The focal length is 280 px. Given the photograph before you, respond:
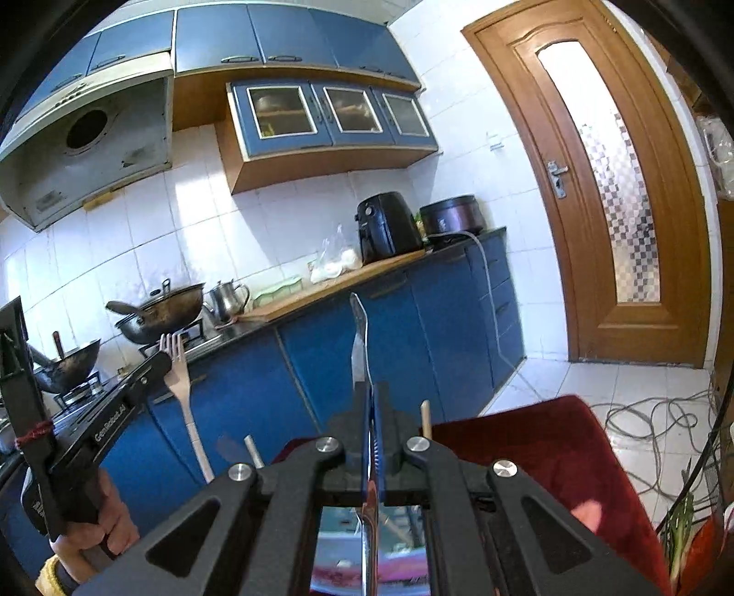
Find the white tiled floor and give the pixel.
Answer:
(610,381)

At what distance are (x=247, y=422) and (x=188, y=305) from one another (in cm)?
37.5

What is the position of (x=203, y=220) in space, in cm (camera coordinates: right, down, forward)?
(-69.3, -41.2, 98.7)

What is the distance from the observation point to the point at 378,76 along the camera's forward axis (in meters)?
1.033

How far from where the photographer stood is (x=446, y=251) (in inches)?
40.33

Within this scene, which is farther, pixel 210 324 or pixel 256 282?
pixel 256 282

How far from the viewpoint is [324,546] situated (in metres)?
0.159

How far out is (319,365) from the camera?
2.448ft

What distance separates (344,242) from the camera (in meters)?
1.118

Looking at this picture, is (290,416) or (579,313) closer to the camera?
(290,416)

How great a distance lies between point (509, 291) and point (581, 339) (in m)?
0.495

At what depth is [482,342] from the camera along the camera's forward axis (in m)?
1.207

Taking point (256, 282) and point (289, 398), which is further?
point (256, 282)

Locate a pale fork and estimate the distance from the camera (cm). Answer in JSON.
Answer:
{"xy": [181, 390], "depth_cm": 19.3}

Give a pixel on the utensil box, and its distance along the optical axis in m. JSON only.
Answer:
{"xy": [336, 549], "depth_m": 0.157}

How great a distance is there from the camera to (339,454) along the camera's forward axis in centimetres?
7.6

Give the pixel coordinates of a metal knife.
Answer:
(359, 339)

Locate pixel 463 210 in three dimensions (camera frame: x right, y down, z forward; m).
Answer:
(0.461, -0.524, 1.240)

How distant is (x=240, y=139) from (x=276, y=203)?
16.08 inches

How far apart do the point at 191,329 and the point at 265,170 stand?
2.188 ft

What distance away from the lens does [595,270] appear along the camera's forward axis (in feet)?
3.308

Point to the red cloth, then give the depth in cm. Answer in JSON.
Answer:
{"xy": [542, 445], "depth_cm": 30.6}
